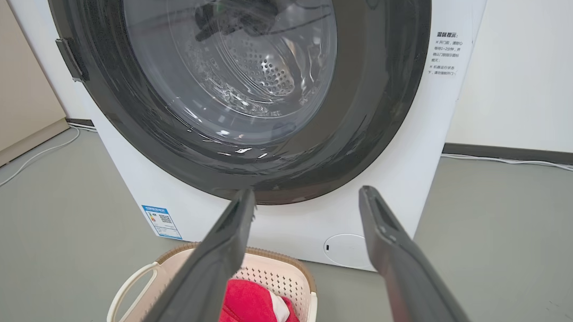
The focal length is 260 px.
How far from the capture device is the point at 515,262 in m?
0.539

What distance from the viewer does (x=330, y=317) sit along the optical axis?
0.494 metres

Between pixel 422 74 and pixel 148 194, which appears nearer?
pixel 422 74

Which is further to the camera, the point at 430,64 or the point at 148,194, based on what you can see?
the point at 148,194

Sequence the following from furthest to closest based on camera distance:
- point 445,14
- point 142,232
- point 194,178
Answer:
point 142,232 → point 194,178 → point 445,14

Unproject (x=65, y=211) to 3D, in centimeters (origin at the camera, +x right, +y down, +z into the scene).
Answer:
(-64.1, 14.6, 77.2)

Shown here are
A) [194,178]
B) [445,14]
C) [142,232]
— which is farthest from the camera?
[142,232]

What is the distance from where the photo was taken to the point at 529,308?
0.466 meters

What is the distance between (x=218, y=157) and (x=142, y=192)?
0.268 m

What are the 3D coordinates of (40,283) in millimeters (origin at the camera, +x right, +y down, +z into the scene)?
(-551, 274, 590)

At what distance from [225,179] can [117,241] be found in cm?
43.3

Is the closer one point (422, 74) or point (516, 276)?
point (422, 74)

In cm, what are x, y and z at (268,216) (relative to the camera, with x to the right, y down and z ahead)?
(-3.5, 10.9, 52.1)

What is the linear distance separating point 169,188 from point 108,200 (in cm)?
38.4

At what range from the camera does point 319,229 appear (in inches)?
19.96

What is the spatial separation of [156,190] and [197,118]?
0.745 feet

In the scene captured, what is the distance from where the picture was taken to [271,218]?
525mm

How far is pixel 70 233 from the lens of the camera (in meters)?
0.705

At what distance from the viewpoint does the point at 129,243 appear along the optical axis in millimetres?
663

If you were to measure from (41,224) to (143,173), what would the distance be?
0.468 metres

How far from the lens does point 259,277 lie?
480 millimetres

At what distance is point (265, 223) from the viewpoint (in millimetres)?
539

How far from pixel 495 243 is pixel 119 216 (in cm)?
96.6
